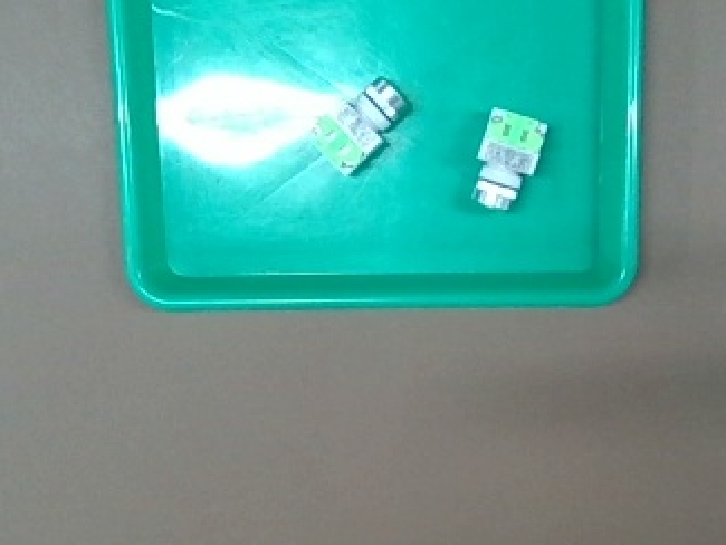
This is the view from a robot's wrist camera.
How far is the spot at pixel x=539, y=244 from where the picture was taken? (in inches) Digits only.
23.0
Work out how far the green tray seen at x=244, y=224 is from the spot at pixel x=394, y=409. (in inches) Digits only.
6.5
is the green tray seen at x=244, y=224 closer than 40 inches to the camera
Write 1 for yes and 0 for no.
1
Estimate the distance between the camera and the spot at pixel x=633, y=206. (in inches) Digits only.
21.9
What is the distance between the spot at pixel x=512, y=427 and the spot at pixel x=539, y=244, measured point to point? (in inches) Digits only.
5.1
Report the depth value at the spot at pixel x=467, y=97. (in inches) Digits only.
22.8
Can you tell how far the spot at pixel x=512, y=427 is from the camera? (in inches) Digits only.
23.7
